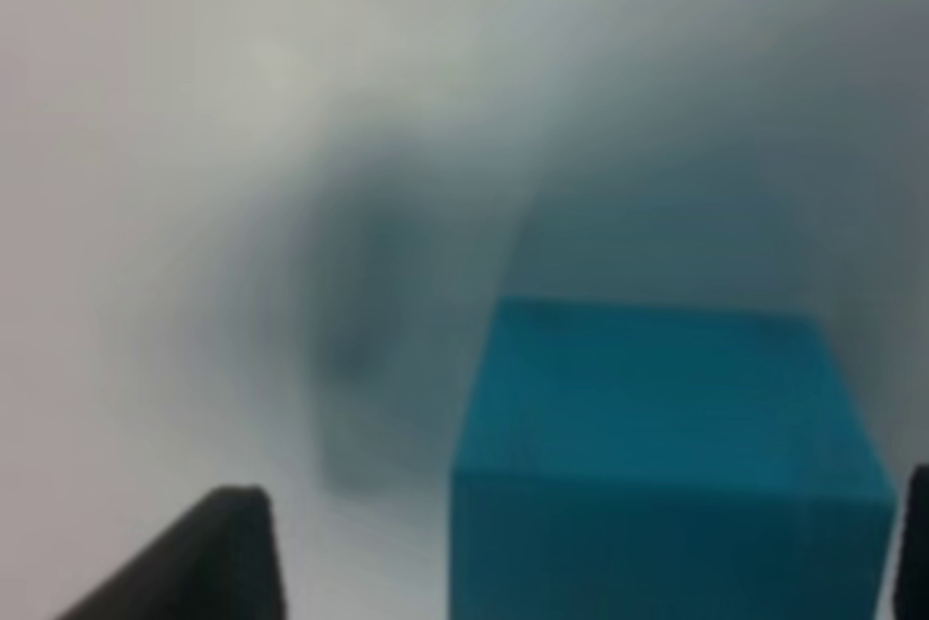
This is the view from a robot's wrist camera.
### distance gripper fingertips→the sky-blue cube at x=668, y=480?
3 cm

